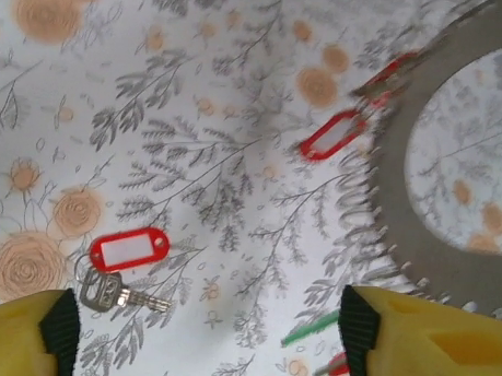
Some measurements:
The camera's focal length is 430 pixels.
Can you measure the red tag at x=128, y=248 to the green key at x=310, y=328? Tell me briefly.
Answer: About 5.3 inches, straight-line.
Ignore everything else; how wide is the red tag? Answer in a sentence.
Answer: I'd put it at 0.9 inches.
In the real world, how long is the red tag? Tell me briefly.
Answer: Best guess, 1.9 inches.
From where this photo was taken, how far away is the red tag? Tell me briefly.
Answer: About 10.2 inches.
